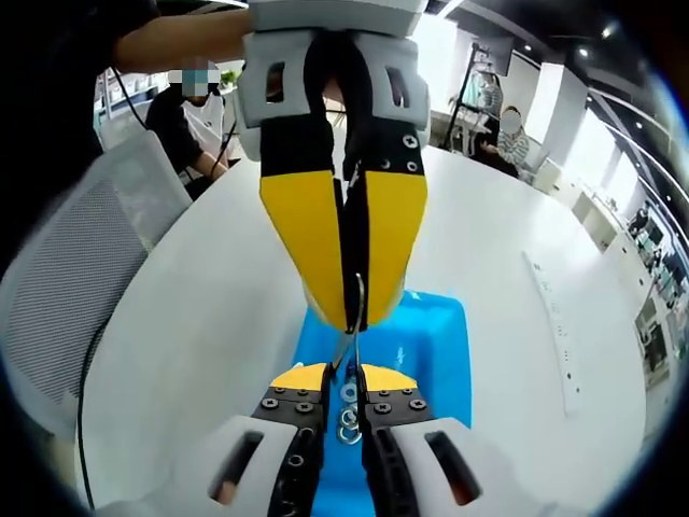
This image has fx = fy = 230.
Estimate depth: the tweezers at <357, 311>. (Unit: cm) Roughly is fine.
approximately 7 cm

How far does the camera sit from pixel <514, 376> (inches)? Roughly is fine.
approximately 7 in

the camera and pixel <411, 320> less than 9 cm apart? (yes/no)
no

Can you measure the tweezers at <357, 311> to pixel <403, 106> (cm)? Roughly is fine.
approximately 8 cm

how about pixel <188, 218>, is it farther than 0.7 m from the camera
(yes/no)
no

